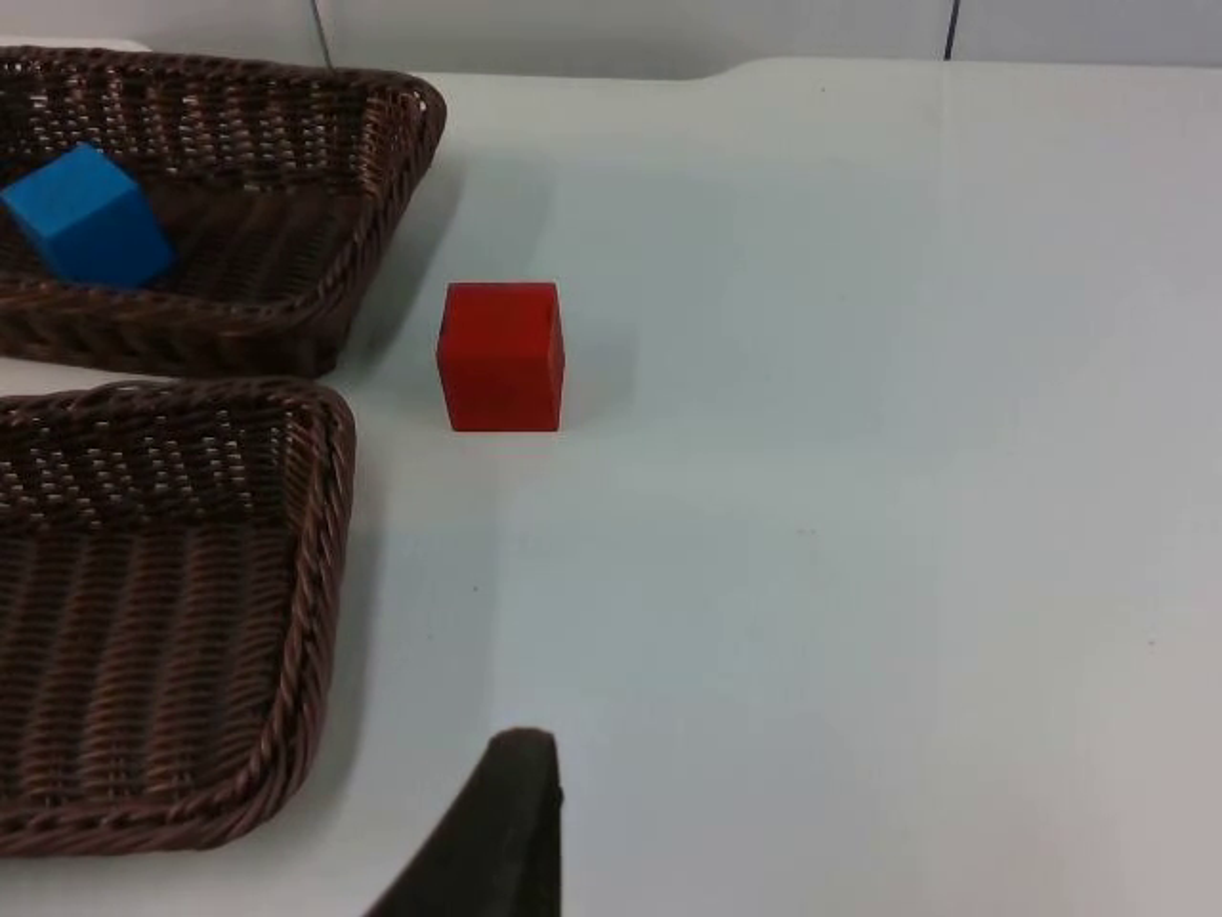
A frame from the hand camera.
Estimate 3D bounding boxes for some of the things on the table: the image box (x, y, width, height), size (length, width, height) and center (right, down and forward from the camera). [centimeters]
- red cube: [437, 283, 128, 149]; [5.2, 4.6, 4.9]; [-4.6, -4.3, 52.6] cm

